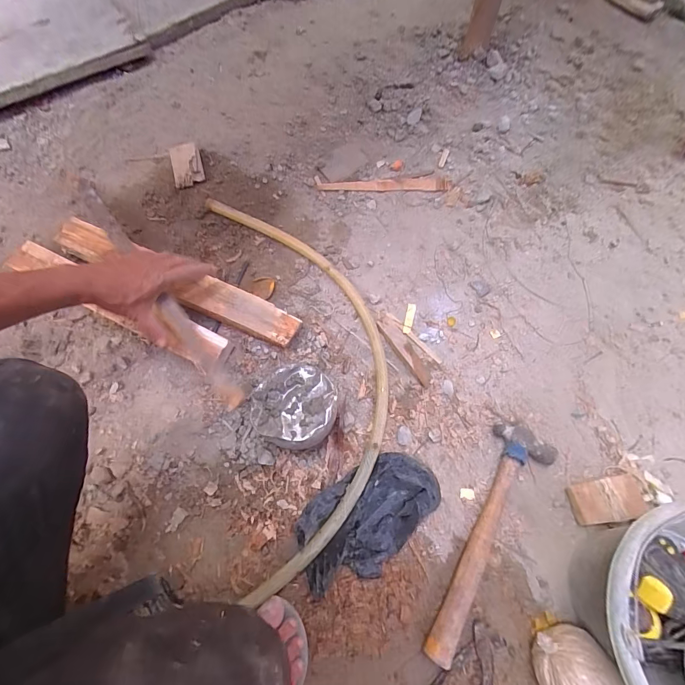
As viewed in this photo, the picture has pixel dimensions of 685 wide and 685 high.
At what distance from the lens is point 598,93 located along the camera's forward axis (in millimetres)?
841

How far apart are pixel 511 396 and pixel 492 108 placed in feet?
2.118

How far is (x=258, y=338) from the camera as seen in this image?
0.616m

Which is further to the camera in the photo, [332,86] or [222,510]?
[332,86]

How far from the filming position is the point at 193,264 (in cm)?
56.2

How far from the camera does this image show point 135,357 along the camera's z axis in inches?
23.83

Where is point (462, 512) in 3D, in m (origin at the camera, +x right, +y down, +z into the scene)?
(0.182, 0.256, 0.545)

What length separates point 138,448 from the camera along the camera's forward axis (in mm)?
556

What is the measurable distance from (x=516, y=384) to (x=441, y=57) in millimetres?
751

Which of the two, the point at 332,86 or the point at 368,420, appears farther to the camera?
the point at 332,86

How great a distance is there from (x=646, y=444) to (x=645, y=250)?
0.376 meters

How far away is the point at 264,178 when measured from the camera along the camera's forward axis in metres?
0.738

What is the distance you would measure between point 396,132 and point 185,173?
1.457 ft

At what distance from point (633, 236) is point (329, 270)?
609 mm

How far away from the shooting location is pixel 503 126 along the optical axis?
0.784 meters

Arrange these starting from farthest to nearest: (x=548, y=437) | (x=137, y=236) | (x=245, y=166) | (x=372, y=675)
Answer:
(x=245, y=166), (x=137, y=236), (x=548, y=437), (x=372, y=675)

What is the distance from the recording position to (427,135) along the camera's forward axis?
0.780 metres

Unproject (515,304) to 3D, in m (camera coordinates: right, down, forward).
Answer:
(0.320, -0.070, 0.665)

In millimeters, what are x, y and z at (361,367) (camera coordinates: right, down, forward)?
(32, 42, 616)

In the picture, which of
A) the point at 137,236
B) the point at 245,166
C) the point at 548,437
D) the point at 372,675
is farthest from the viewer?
the point at 245,166

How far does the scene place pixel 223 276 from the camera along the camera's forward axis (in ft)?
2.205

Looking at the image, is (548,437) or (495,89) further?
(495,89)

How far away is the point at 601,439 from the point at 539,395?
11.4 cm
